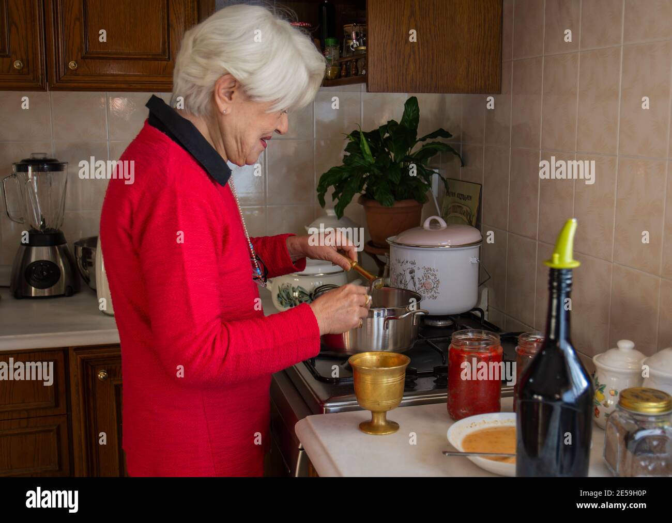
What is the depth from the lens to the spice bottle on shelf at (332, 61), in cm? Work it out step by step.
Opposite edges: (331, 37), (331, 79)
True span across the view ~ 12.6 cm
Span in pixels = 79 - 37 = 42 px
Focal length ~ 740 px
Distance from the camera = focal length * true span / span in pixels = 740 * 12.6 / 42 = 222.0 cm
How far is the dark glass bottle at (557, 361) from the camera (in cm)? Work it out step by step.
Opposite edges: (568, 218), (567, 476)
True span across the view ~ 30.6 cm
Span in pixels = sqrt((568 - 567)**2 + (476 - 218)**2) = 258 px
Distance from the camera = focal length * true span / span in pixels = 740 * 30.6 / 258 = 87.8 cm
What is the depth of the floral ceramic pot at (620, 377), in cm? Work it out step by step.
Opposite edges: (629, 340), (602, 428)
True span across the view ~ 15.6 cm
Span in pixels = sqrt((629 - 602)**2 + (428 - 340)**2) = 92 px
Distance from the camera = focal length * true span / span in pixels = 740 * 15.6 / 92 = 125.5 cm
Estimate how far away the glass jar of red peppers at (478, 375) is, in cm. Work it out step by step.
Opposite edges: (475, 329), (473, 415)
True span across the view ~ 15.1 cm
Span in pixels = sqrt((475 - 473)**2 + (415 - 329)**2) = 86 px
Distance from the camera = focal length * true span / span in pixels = 740 * 15.1 / 86 = 129.9 cm
